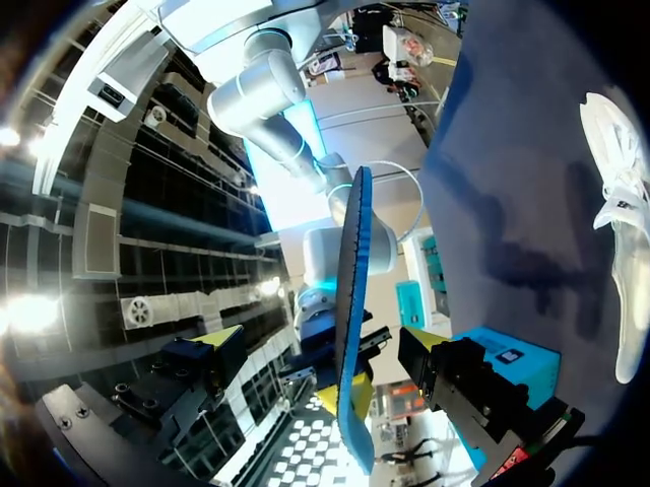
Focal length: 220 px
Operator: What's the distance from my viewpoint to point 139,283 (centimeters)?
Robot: 305.4 cm
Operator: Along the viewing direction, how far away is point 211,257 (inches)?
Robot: 200.3 in
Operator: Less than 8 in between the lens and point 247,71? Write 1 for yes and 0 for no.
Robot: 0
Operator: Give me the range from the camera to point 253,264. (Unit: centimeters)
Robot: 670.1 cm
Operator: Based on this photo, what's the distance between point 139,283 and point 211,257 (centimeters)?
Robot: 220.7 cm
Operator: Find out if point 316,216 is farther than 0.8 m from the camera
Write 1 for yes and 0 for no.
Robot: 1
